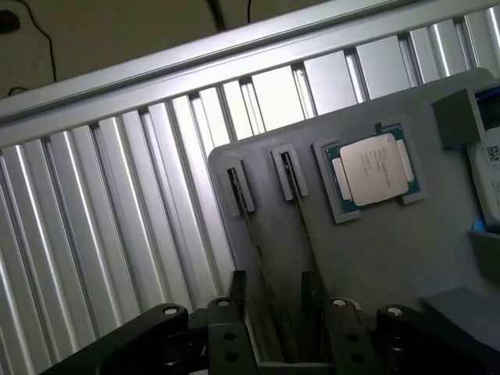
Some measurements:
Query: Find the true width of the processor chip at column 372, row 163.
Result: 3.8 centimetres.
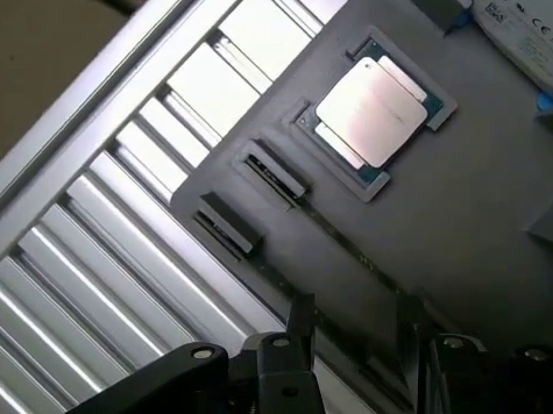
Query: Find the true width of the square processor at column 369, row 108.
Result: 4.2 centimetres.
